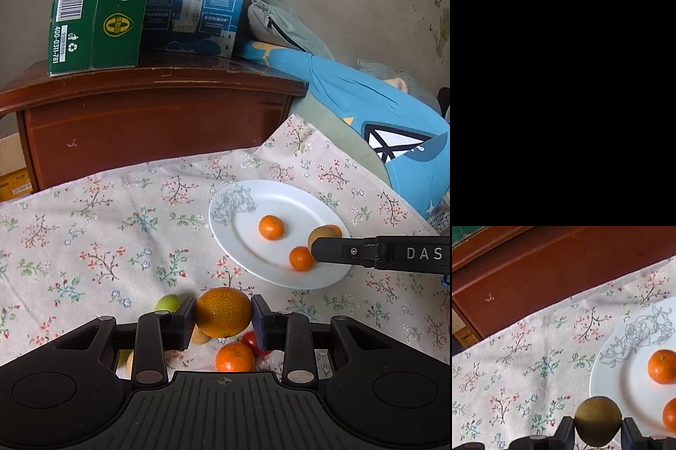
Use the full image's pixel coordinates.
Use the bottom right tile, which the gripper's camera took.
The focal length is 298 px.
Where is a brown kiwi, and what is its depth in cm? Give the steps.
Position in the image: (597, 420)
Edges: (580, 437), (615, 403)
Size in the image = √((615 − 580)² + (437 − 403)²) = 49 px
Actual size ≈ 2.5 cm
Distance = focal length × actual size ÷ size in the image = 298 × 2.5 ÷ 49 = 15.2 cm
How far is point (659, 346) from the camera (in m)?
0.309
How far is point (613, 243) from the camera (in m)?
0.385
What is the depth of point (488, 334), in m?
0.476
